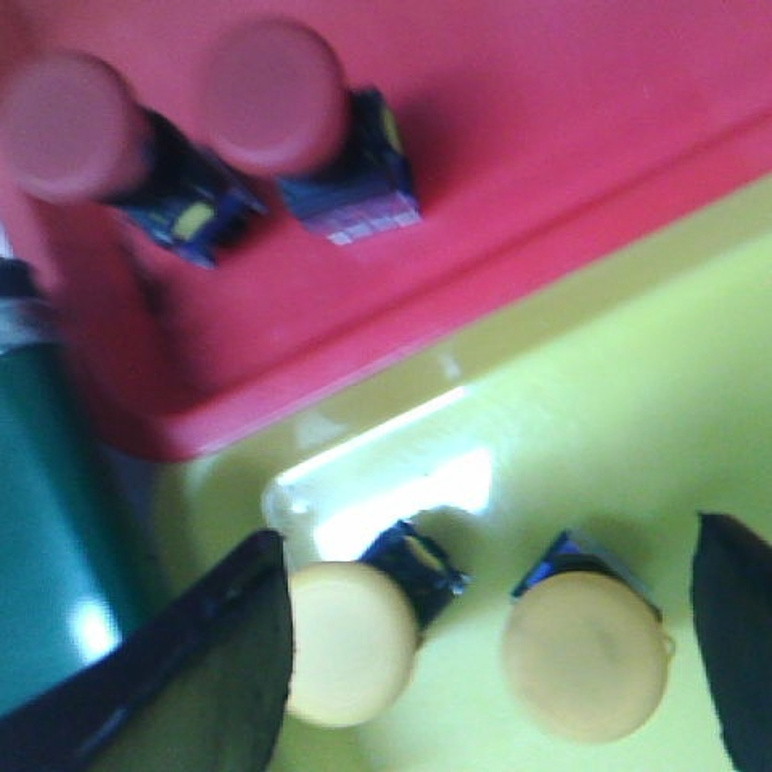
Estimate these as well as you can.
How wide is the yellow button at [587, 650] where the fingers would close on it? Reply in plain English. Somewhere near 3.7 centimetres.
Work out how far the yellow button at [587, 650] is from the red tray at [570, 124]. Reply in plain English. I'd say 16.8 centimetres.
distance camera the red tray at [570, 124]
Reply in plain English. 26.5 centimetres, roughly.
